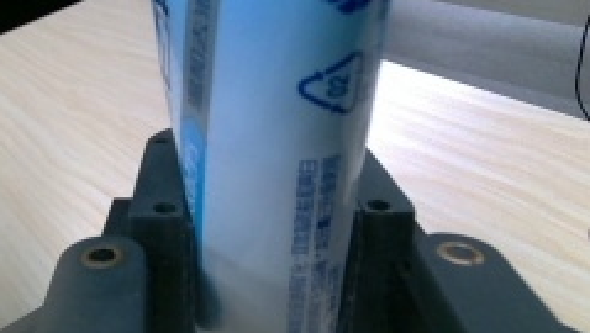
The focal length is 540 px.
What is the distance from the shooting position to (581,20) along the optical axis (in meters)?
1.284

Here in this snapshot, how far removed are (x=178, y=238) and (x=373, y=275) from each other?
1.16 inches

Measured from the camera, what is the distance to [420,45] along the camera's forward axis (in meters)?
1.738

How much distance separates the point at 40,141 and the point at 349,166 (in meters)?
0.352

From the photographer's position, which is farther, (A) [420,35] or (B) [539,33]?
(A) [420,35]

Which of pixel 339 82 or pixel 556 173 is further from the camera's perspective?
pixel 556 173

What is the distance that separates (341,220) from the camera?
7.1cm

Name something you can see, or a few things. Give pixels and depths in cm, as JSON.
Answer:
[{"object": "tube", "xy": [275, 90], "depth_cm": 5.8}]

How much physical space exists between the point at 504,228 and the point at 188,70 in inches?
9.96

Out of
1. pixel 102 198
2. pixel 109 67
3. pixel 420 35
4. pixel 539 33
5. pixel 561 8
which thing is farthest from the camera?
pixel 420 35

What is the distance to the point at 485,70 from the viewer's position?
5.228 ft

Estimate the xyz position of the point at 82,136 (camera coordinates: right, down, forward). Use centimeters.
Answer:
(-15.2, -2.1, 36.6)

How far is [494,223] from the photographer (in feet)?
0.945

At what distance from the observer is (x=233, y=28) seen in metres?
0.056

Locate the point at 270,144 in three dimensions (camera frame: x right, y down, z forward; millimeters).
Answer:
(-3, -3, 62)

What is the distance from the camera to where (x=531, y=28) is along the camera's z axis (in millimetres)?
1641

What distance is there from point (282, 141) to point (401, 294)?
1.24 inches

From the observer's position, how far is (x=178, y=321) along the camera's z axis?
7.9cm
